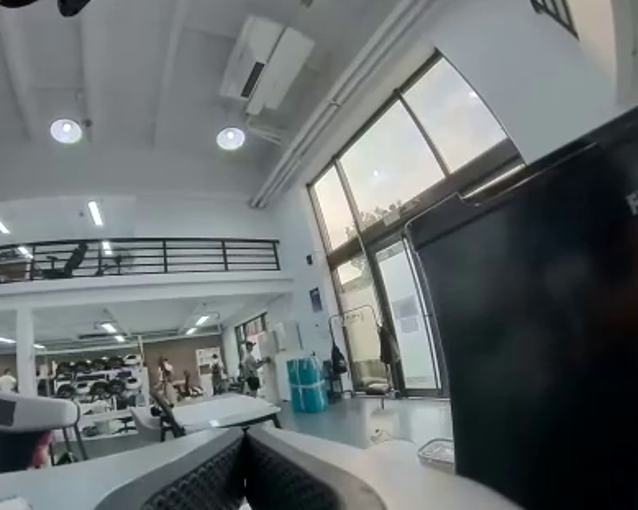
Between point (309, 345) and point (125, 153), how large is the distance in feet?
19.46

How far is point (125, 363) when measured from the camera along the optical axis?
122.39 inches

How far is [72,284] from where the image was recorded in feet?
8.89

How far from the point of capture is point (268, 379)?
16.870 feet

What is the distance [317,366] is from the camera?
149.84 inches

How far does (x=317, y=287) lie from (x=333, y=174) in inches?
90.34

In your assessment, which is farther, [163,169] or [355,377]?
[163,169]

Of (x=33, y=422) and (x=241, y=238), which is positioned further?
(x=241, y=238)

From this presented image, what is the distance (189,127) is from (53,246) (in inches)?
154.14

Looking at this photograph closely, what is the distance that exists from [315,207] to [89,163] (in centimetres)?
506.3

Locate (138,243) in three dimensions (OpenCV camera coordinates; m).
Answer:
(-3.549, -0.376, 4.108)

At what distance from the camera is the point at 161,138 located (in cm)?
450.1

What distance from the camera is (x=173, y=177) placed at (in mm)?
4938

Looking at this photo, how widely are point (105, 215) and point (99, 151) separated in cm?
148.3

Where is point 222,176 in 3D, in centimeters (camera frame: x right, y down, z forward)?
(-226.7, -201.4, 573.5)

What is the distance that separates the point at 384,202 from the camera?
415.5 centimetres

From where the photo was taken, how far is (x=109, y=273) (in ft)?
12.01

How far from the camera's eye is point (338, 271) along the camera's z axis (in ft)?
16.04

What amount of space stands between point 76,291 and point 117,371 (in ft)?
5.26

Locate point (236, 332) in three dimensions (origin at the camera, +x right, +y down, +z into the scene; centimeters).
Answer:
(-230.6, 219.9, 654.1)
